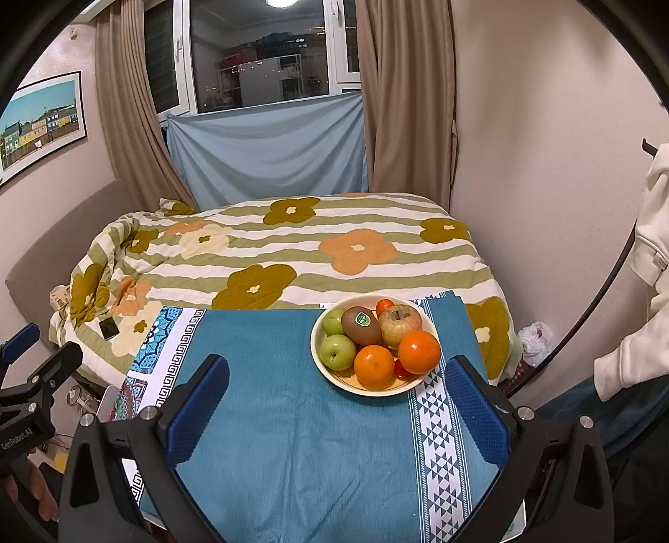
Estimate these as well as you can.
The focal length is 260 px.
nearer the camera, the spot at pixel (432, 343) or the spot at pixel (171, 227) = the spot at pixel (432, 343)
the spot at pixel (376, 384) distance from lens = 33.4 centimeters
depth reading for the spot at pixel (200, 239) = 108.1 centimeters
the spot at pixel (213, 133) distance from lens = 128.9 centimeters
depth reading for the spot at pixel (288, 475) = 26.1 centimeters
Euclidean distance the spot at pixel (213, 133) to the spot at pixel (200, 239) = 79.7 centimeters
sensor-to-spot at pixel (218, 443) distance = 29.1 centimeters
